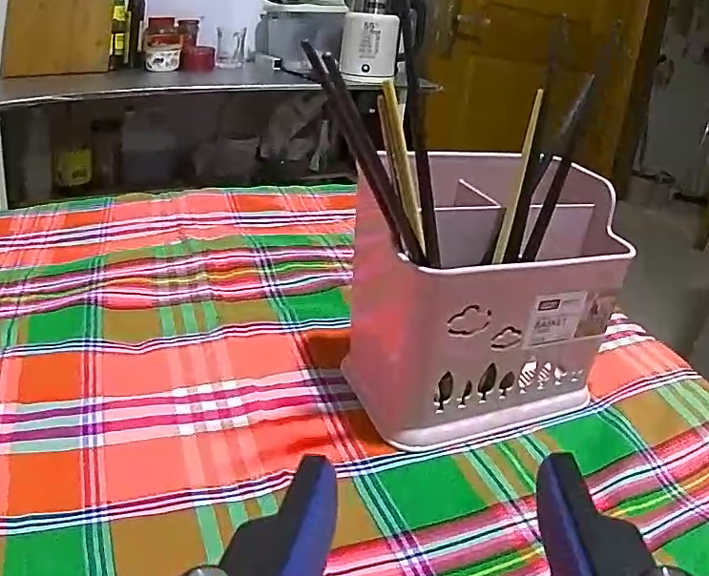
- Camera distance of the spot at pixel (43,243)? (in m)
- 0.516 m
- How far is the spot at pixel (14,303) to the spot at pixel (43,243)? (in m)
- 0.143 m
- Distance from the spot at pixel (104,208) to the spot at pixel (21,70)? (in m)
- 1.100 m
